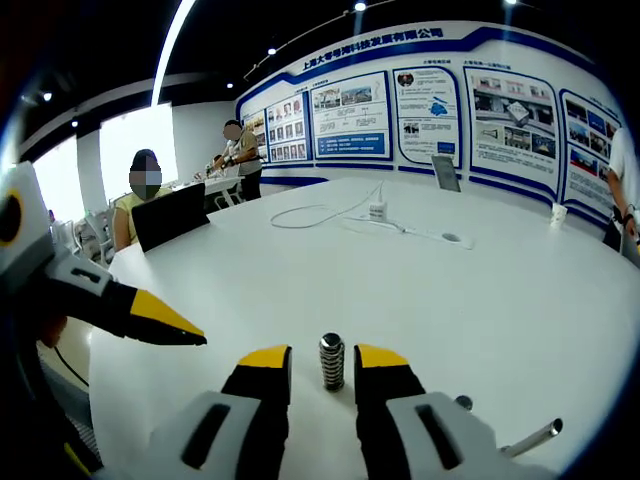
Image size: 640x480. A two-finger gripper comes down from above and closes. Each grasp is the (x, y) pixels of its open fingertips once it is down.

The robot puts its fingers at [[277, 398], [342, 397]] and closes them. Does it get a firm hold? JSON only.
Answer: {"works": false, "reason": "misses"}

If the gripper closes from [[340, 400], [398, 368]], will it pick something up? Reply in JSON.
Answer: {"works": false, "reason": "misses"}

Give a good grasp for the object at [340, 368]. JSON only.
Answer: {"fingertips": [[303, 368], [362, 363]]}

